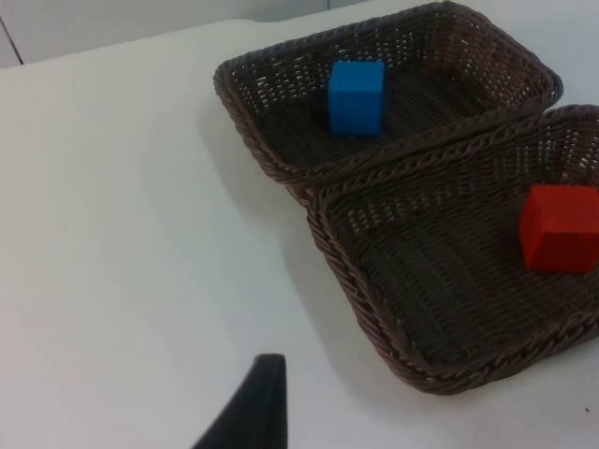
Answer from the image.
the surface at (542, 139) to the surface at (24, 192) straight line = 48.2cm.
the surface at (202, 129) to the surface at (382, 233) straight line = 23.8cm.
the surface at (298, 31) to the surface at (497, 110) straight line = 31.7cm.
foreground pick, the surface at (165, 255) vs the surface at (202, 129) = The surface at (165, 255).
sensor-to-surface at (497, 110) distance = 50.6cm.
